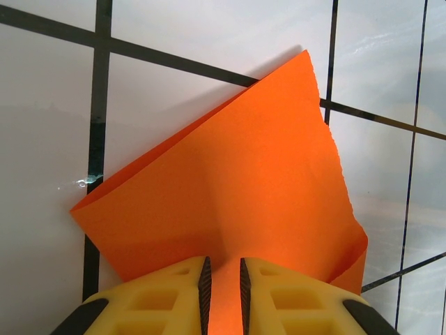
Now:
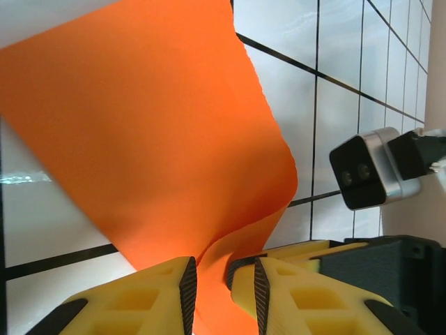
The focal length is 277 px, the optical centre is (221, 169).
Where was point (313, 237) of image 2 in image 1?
[399, 317]
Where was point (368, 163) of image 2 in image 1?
out of view
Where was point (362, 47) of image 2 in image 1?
out of view
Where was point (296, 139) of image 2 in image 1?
[388, 209]
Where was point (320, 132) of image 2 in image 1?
[413, 196]
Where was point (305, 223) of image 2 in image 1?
[391, 302]
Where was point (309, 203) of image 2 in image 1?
[396, 278]
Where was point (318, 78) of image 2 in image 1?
[416, 136]
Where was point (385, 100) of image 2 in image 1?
out of view
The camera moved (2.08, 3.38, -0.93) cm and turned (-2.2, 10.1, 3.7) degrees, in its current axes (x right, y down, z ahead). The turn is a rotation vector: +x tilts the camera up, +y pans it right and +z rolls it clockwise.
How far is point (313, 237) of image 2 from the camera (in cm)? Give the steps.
Match in image 1: (399, 317)
Lens distortion: small
Corrected for the turn = (399, 317) rotated by (2.2, -10.1, -3.7) degrees = (342, 282)
Disparity in y = 282 - 237 = 45 px
Pixels from centre = 282 - 169 = 113 px
Depth = (focal length * move down - pixels from centre * move ahead) / disparity = (277 * 3.38 - 113 * (-0.93)) / 45 = (936.26 - (-105.09)) / 45 = 1041.35 / 45 = 23.1 cm
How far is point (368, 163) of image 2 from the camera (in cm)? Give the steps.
Match in image 1: out of view, so can't triangulate
Estimated depth ≈ 15.4 cm
